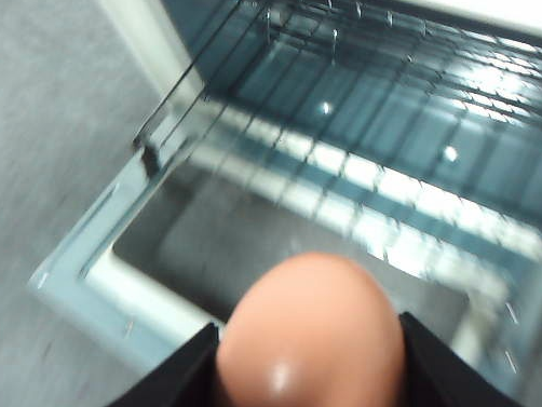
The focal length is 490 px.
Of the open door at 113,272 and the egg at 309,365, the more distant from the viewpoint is the open door.
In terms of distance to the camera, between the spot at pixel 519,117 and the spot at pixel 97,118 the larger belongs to the spot at pixel 97,118.
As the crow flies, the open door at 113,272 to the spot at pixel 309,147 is 18 cm.
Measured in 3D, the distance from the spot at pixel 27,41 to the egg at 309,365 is 55 cm.
